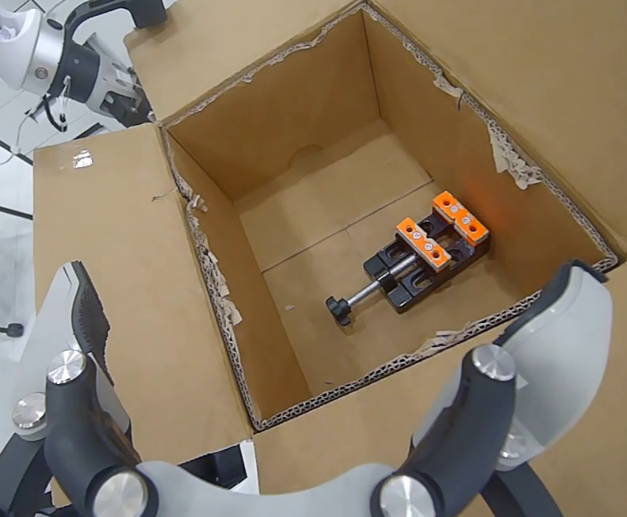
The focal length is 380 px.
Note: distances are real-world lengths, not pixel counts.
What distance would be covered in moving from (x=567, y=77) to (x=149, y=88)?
352 millimetres

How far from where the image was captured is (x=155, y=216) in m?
0.307

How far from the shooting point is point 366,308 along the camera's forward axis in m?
0.405

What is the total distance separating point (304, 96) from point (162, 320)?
272 millimetres

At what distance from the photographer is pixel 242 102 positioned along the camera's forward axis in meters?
0.378

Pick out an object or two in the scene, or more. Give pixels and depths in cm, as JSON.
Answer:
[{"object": "box", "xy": [279, 148], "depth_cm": 45.1}, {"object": "vise", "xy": [430, 254], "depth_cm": 35.7}]

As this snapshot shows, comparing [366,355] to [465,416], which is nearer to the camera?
[465,416]

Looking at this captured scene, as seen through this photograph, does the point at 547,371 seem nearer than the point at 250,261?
Yes

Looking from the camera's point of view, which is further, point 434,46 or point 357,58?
point 357,58

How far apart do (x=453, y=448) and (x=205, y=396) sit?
19.6 centimetres

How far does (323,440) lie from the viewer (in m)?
0.230

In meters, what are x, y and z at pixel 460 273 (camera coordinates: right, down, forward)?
(0.139, 0.018, 0.389)

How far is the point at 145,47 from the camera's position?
0.376m

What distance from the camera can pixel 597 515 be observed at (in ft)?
0.598

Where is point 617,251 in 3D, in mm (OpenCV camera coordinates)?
(165, -3, 226)

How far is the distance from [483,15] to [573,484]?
273 millimetres

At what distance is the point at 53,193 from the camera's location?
30.9cm

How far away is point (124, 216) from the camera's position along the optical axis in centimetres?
30.3
